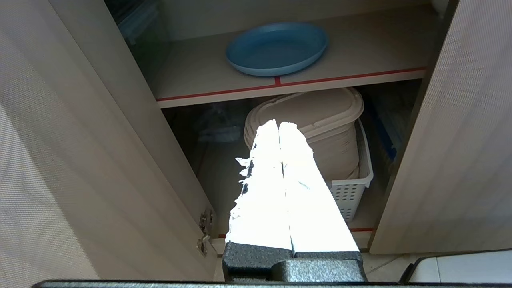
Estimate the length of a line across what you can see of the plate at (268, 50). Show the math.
Real size ≈ 19.5 cm
Endpoints: (226, 56), (328, 43)
Apparent size = √((328 − 226)² + (56 − 43)²) = 103 px
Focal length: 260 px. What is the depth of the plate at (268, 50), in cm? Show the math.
Depth = focal length × real size ÷ apparent size = 260 × 19.5 ÷ 103 = 49.2 cm
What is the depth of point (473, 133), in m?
0.353
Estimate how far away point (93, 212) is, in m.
0.304
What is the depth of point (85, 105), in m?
0.300
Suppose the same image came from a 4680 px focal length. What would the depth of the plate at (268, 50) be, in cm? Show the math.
Depth = focal length × real size ÷ apparent size = 4680 × 19.5 ÷ 103 = 886.0 cm
